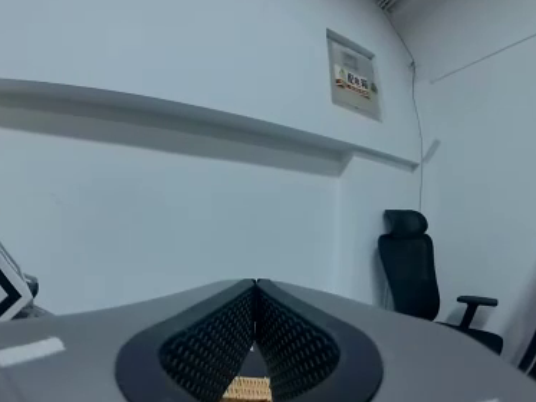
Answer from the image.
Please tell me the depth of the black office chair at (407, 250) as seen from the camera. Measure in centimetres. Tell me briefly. The estimated depth of the black office chair at (407, 250) from the camera is 102.3 cm.
